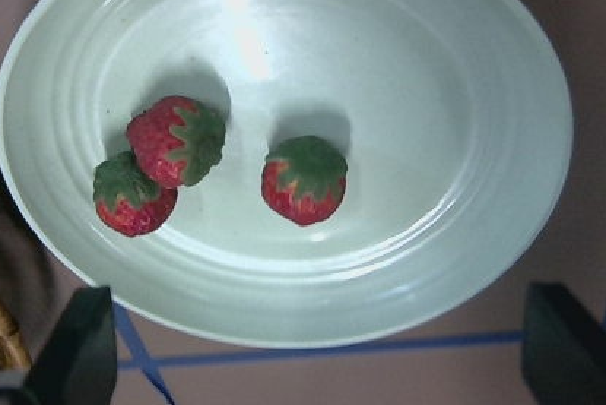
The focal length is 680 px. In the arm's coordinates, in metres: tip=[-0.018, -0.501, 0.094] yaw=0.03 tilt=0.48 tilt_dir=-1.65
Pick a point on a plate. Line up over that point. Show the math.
Plate: at (336, 25)
Going straight down, the gripper lands at: (320, 73)
Gap right in the picture: about 0.005 m
Gap up in the picture: about 0.020 m
Picture right, in the arm's axes = (cos(yaw), sin(yaw)) = (cos(0.03), sin(0.03)) = (1.000, 0.030)
Picture up, in the arm's axes = (-sin(yaw), cos(yaw)) = (-0.030, 1.000)
Move = gap right * picture right + gap up * picture up = 0.005 * (1.000, 0.030) + 0.020 * (-0.030, 1.000) = (0.004, 0.020) m
Goal = tip + move = (-0.018, -0.501) + (0.004, 0.020) = (-0.014, -0.481) m
Length of the move = sqrt(0.004^2 + 0.020^2) = 0.02040 m
Lined up before moving (within 0.02 m)? 0.02040 >= 0.02, so no
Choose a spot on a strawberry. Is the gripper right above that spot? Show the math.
Strawberry: at (177, 136)
Going straight down, the gripper lands at: (320, 73)
Gap right in the picture: about -0.046 m
Gap up in the picture: about -0.011 m
Picture right, in the arm's axes = (cos(yaw), sin(yaw)) = (cos(0.03), sin(0.03)) = (1.000, 0.030)
Picture up, in the arm's axes = (-sin(yaw), cos(yaw)) = (-0.030, 1.000)
Move = gap right * picture right + gap up * picture up = -0.046 * (1.000, 0.030) + (-0.011) * (-0.030, 1.000) = (-0.046, -0.012) m
Goal = tip + move = (-0.018, -0.501) + (-0.046, -0.012) = (-0.064, -0.513) m
Length of the move = sqrt((-0.046)^2 + (-0.012)^2) = 0.048 m
Lined up (within 0.02 m)? 0.048 >= 0.02, so no
